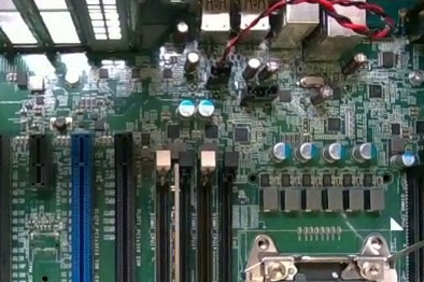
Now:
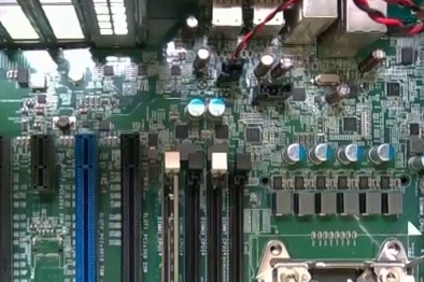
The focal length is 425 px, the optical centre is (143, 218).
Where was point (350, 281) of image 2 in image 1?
[335, 274]
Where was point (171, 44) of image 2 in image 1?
[163, 48]
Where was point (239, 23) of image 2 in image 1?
[227, 28]
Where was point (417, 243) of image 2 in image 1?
[399, 238]
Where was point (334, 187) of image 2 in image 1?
[319, 185]
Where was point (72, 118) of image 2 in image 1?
[69, 119]
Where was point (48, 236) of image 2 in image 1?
[46, 231]
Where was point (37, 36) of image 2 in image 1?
[35, 40]
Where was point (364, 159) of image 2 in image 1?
[347, 158]
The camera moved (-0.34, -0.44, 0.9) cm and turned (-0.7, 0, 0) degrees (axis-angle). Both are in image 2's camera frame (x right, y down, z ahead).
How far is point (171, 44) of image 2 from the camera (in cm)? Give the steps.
In image 1: (163, 48)
Lens distortion: small
Corrected for the turn = (163, 48) rotated by (0.7, 0, 0) degrees = (163, 42)
Shift in x = 163 - 171 = -8 px, too small to triangulate
Depth ≈ 20.0 cm
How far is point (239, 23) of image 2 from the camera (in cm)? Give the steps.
In image 1: (227, 28)
Lens distortion: small
Corrected for the turn = (227, 28) rotated by (0.7, 0, 0) degrees = (227, 22)
Shift in x = 227 - 239 = -12 px
Pixels from centre = 227 - 143 = 84 px
Depth = (focal length * move right - pixels from centre * move ahead) / shift = (425 * (-0.34) - 84 * 0.9) / (-12) = (-144.5 - 75.6) / (-12) = -220.1 / (-12) = 18.3 cm
